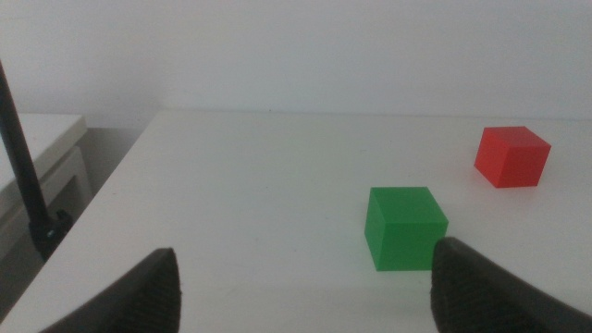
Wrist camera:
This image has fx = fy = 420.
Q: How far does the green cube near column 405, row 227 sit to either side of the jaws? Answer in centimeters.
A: 8.3 right
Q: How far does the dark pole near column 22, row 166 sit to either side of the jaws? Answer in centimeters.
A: 27.5 left
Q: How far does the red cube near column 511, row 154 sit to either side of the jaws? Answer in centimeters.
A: 23.3 right
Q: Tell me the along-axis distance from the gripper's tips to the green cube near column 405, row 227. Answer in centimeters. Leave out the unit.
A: 19.1
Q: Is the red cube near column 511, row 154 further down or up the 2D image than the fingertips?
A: up
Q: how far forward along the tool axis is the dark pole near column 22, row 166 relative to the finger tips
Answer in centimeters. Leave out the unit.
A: 29.2
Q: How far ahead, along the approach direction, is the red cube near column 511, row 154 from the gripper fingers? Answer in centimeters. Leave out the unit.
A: 32.9
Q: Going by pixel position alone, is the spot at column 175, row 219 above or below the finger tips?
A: above
